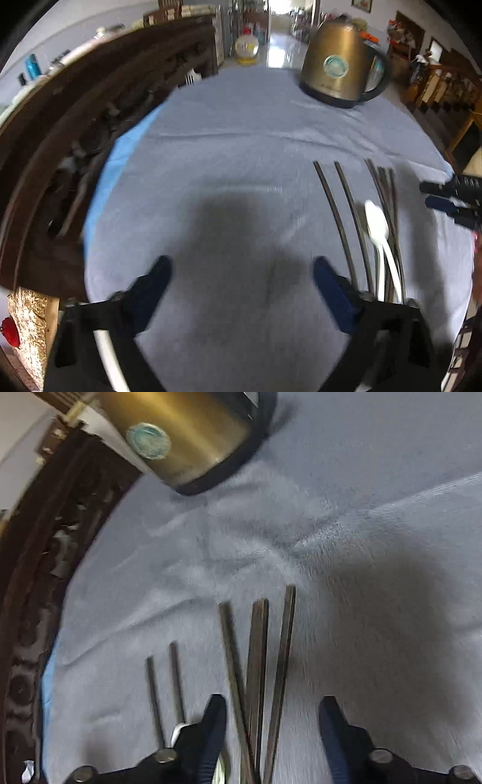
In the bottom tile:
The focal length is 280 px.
Query: Would you say pixel (302,737) is behind the chopsticks seen at (260,672), depth-wise, from the camera's view?
Result: no
Query: Under 10 cm from the camera, pixel (363,505)?
Result: no
Query: If I'm looking through this camera, how far away is pixel (282,527)?
Result: It's roughly 23.3 cm from the lens.
